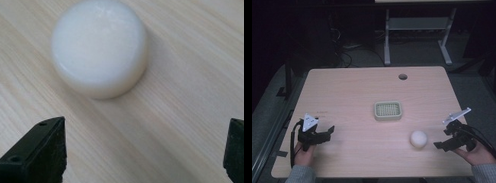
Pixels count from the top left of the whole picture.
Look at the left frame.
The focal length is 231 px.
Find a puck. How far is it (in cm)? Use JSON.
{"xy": [101, 46], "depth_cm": 14.4}
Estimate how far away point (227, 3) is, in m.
0.180
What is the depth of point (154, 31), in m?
0.181
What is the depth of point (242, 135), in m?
0.086
